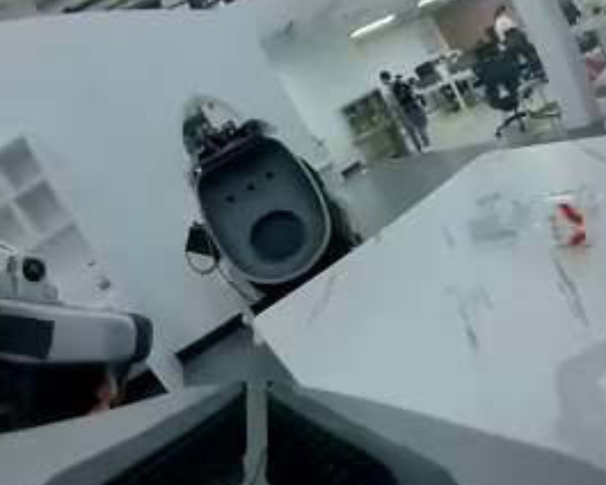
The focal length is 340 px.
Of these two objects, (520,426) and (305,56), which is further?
(305,56)

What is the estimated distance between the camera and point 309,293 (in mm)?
631

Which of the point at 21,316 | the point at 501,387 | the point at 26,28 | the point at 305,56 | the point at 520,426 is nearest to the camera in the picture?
the point at 21,316

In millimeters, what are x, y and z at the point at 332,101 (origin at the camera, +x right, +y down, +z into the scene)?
(492, -2147, 5068)

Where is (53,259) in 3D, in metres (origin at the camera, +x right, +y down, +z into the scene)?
(-1.536, 0.131, 1.813)

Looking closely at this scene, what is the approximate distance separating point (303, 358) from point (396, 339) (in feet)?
0.421

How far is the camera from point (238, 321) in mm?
2383

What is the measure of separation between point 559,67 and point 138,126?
9.931ft

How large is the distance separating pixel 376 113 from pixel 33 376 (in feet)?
18.170

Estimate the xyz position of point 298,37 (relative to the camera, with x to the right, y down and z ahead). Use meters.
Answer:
(-0.002, -3.121, 4.773)

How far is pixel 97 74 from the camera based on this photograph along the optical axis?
1830mm

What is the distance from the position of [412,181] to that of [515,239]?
3198 mm

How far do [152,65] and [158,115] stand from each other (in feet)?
1.175

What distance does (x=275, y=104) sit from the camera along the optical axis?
2.317 metres

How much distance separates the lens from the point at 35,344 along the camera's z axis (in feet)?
0.450

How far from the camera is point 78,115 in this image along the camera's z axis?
1.816 m

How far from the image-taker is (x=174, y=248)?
85.38 inches

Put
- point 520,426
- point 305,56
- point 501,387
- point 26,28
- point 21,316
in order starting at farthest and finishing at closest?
point 305,56 → point 26,28 → point 501,387 → point 520,426 → point 21,316

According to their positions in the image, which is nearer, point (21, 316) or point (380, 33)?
point (21, 316)

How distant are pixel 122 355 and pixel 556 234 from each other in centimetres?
45.0

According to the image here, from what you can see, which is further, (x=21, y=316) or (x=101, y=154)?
(x=101, y=154)

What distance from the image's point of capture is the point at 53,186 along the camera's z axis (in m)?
1.664

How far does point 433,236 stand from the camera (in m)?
0.595
